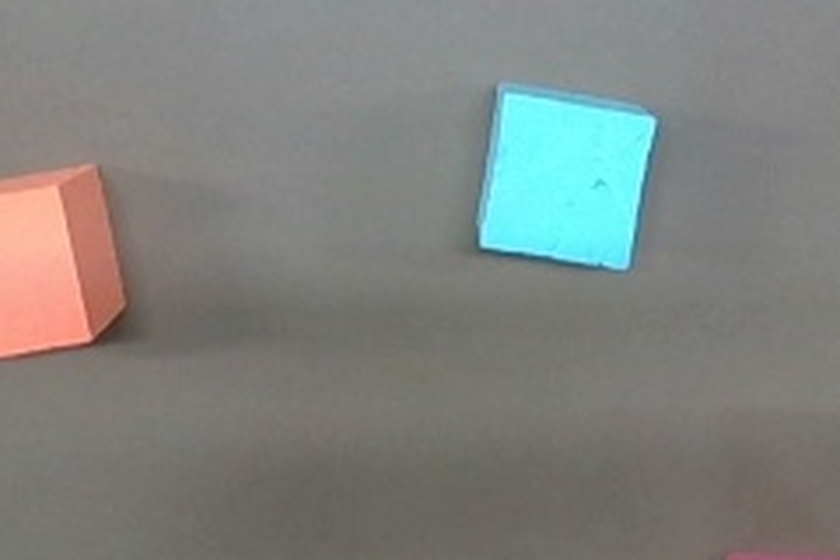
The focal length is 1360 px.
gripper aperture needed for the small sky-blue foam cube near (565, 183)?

about 0.058 m

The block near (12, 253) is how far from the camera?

about 0.511 m

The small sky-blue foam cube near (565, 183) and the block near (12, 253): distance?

about 0.210 m

